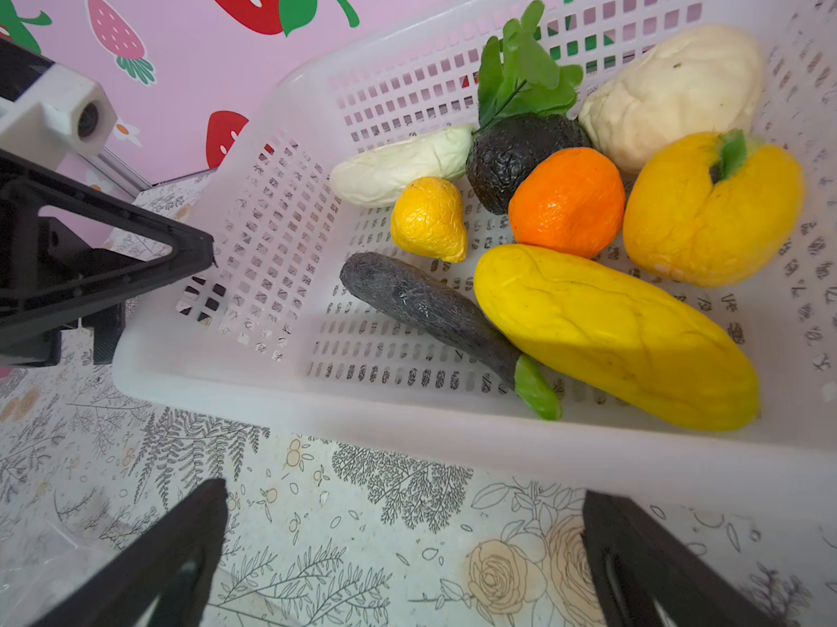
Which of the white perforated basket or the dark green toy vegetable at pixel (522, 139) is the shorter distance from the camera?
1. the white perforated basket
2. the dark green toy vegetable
2
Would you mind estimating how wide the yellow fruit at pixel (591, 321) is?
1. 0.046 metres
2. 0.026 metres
1
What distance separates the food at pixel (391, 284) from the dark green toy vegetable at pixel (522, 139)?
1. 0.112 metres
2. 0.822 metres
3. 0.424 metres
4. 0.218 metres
1
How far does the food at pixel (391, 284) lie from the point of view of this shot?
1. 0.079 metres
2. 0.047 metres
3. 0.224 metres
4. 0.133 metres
3
